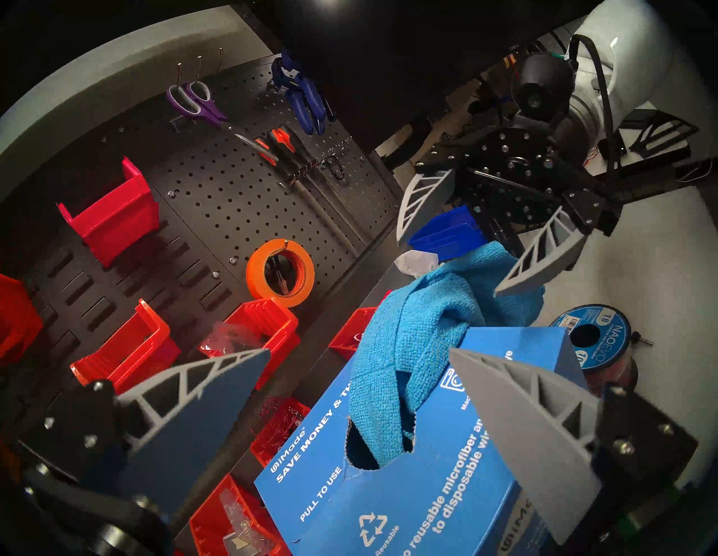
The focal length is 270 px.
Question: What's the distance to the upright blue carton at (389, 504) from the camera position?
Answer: approximately 4.8 inches

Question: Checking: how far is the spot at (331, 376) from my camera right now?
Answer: approximately 19.8 inches

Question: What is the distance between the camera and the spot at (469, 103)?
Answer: approximately 53.4 inches

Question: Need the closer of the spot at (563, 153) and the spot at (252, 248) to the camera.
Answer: the spot at (563, 153)

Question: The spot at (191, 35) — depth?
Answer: approximately 22.5 inches

